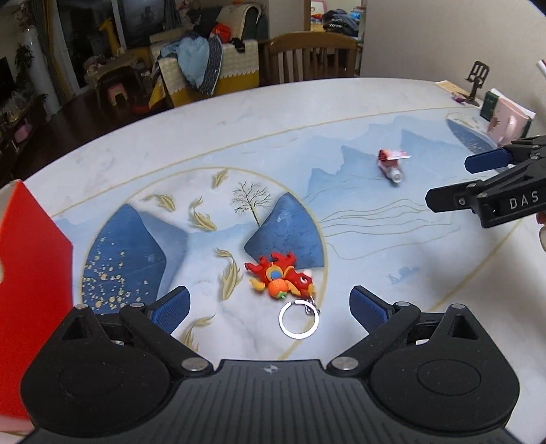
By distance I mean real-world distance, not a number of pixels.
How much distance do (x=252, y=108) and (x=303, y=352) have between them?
1.247 ft

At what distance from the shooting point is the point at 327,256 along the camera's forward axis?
22.2cm

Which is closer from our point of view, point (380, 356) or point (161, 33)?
point (380, 356)

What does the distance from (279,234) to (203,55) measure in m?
1.614

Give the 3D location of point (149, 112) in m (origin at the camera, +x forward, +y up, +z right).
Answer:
(2.017, 1.071, -1.127)

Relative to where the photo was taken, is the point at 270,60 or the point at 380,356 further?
the point at 270,60

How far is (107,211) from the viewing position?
0.269m

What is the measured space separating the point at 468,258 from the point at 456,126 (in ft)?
1.121

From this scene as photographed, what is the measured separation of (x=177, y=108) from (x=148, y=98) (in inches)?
83.60

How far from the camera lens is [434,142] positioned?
1.120ft

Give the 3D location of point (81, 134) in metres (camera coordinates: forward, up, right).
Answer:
(2.027, 0.993, -2.007)

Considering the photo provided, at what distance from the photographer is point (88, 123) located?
2.166m

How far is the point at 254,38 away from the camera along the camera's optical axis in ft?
5.052

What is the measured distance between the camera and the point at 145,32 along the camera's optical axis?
2997mm

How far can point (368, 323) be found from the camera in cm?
11.0

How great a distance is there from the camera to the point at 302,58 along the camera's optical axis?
3.790ft

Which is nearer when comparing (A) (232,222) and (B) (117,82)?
(A) (232,222)

